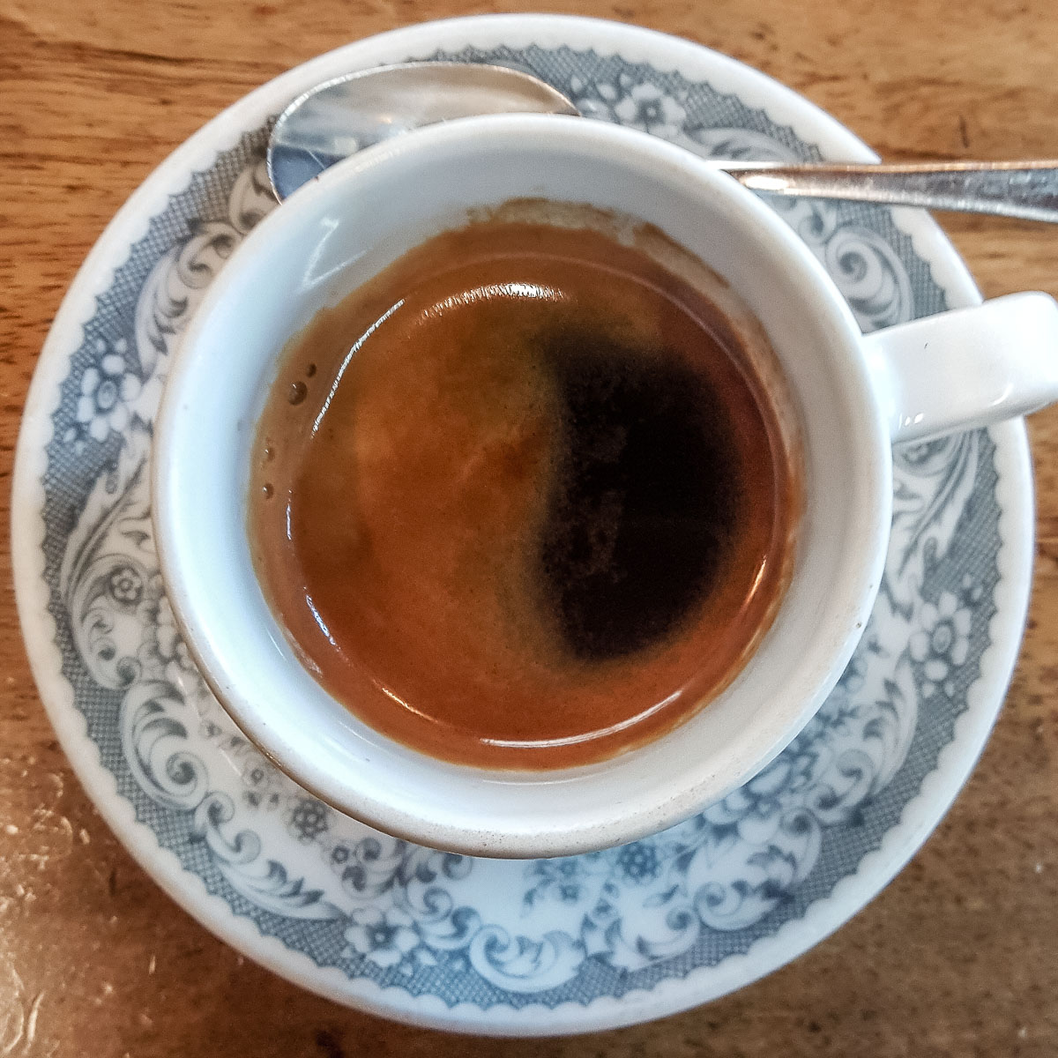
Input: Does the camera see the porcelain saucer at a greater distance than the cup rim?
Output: Yes
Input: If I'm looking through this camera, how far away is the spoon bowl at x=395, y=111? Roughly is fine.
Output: The distance from the camera to the spoon bowl at x=395, y=111 is 14cm.
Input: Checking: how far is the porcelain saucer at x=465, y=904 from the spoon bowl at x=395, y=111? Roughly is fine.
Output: The porcelain saucer at x=465, y=904 and the spoon bowl at x=395, y=111 are 9cm apart.
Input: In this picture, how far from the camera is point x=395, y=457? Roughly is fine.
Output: The distance between the lens and point x=395, y=457 is 15cm.
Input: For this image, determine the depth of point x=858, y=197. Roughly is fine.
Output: Along the camera's viewing axis, point x=858, y=197 is 14cm out.
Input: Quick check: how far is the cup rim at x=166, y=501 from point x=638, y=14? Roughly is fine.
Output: A string stretched from the cup rim at x=166, y=501 to point x=638, y=14 would measure 9cm.
